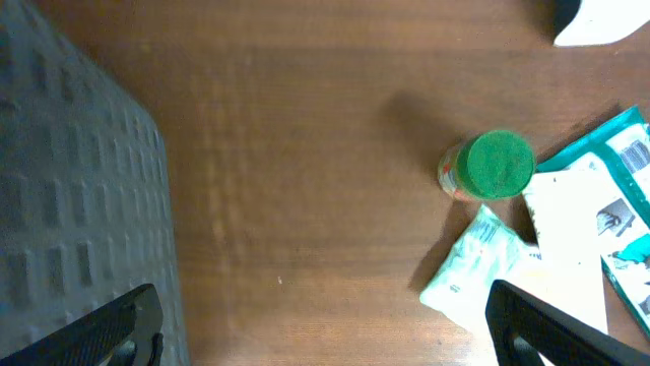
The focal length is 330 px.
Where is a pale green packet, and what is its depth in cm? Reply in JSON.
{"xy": [489, 250], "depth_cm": 35.3}
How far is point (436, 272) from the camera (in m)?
0.388
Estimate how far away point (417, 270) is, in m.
0.388
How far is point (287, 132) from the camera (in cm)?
40.0
